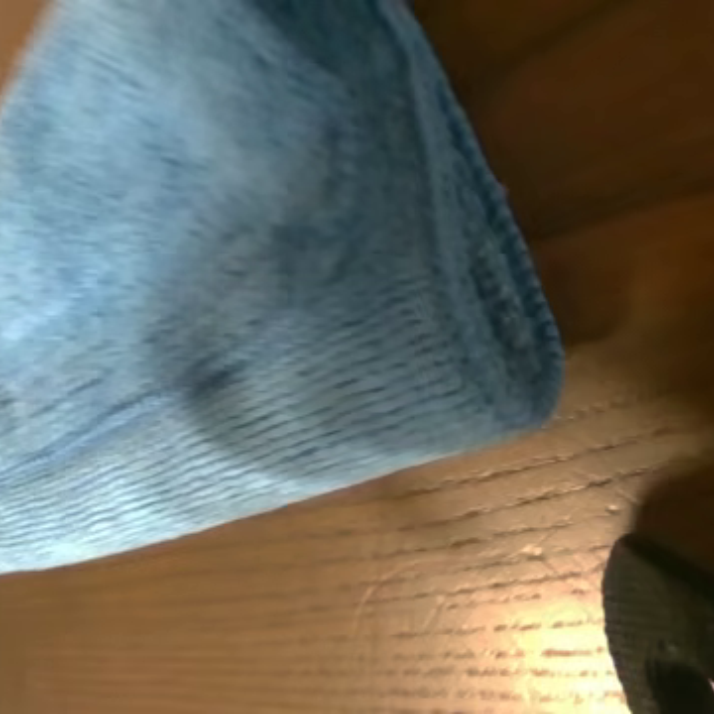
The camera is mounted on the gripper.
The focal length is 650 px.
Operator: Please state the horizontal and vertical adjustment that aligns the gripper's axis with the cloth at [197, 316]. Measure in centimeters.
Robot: 1.8 cm left, then 2.1 cm up
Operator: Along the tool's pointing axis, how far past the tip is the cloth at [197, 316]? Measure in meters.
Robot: approx. 0.058 m
